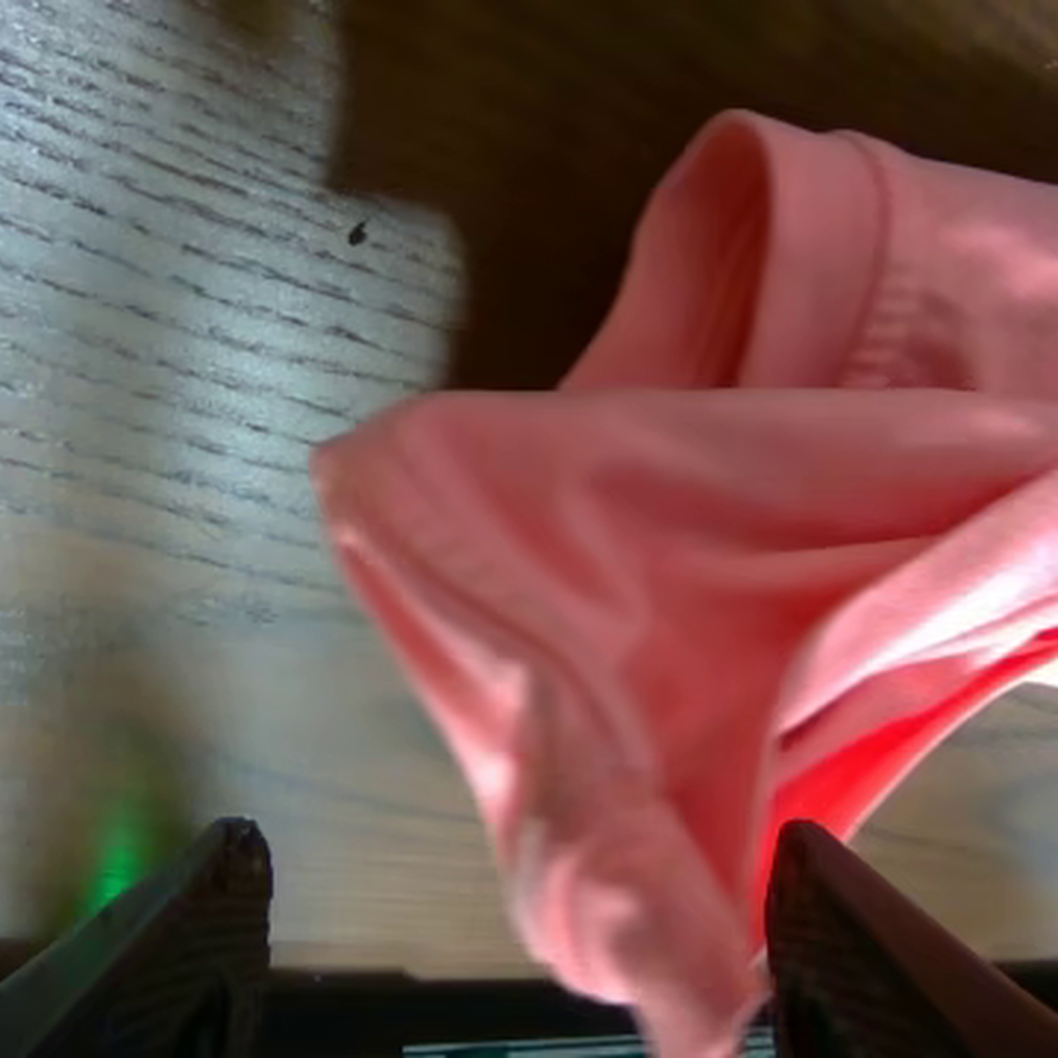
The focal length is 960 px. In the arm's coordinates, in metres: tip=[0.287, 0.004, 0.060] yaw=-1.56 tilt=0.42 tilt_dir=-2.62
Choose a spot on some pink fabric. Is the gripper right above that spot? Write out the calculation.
Pink fabric: pixel (983, 427)
Spot straight below the gripper: (398, 405)
Offset right in the picture ≈ 0.070 m
Offset up in the picture ≈ 0.015 m (measured in the arm's xy plane; from this camera angle, the point appears below the landing spot)
Picture right, in the arm's axes = (cos(yaw), sin(yaw)) = (cos(-1.56), sin(-1.56)) = (0.011, -1.000)
Picture up, in the arm's axes = (-sin(yaw), cos(yaw)) = (1.000, 0.011)
Move = offset right × picture right + offset up × picture up = 0.070 × (0.011, -1.000) + 0.015 × (1.000, 0.011) = (0.016, -0.070) m
Goal = tip + move = (0.287, 0.004) + (0.016, -0.070) = (0.303, -0.066) m
Length of the move = √(0.016² + (-0.070)²) = 0.072 m
Lined up (within 0.02 m)? 0.072 ≥ 0.02, so no
